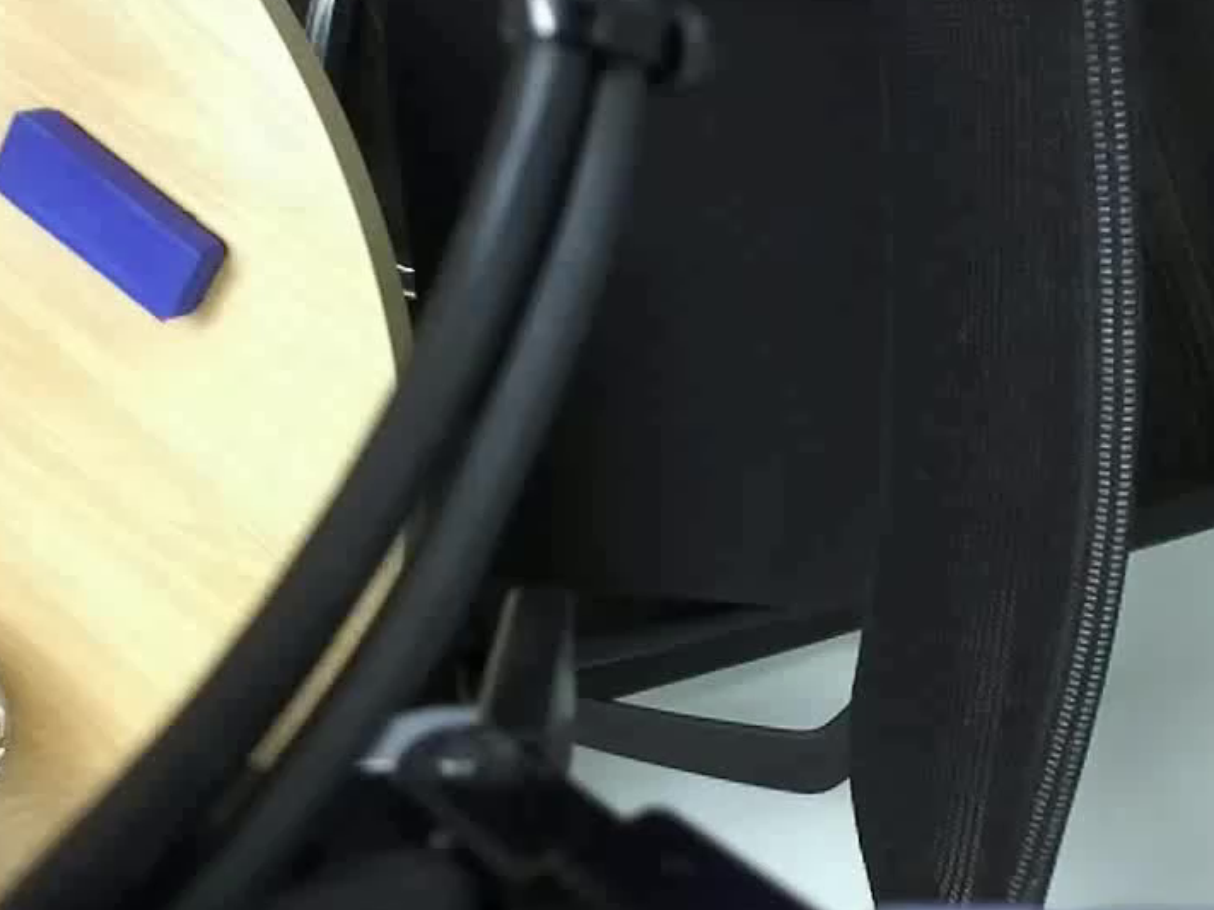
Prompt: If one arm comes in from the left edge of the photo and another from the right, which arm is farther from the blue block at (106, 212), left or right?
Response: Right.

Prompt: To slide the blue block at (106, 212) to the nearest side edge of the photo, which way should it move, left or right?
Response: Left.

